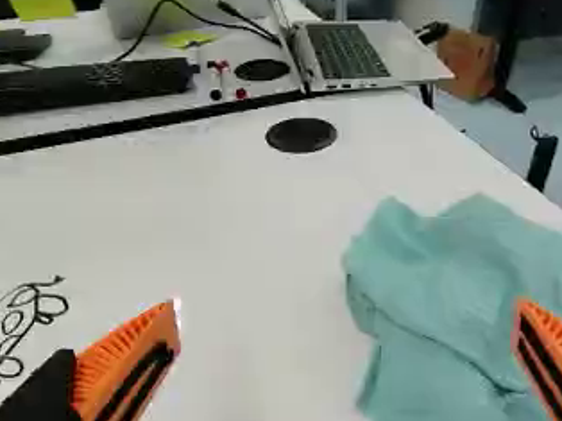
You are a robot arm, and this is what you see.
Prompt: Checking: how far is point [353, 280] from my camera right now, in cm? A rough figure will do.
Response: That's 32 cm.

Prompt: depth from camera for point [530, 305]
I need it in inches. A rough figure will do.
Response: Point [530, 305] sits about 6 in away.

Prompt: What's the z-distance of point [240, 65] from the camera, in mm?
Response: It's about 723 mm away.

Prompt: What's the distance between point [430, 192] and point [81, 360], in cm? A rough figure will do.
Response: I get 37 cm.

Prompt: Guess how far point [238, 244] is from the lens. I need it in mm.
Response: It's roughly 397 mm from the lens.

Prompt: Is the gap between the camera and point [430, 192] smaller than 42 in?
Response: Yes.

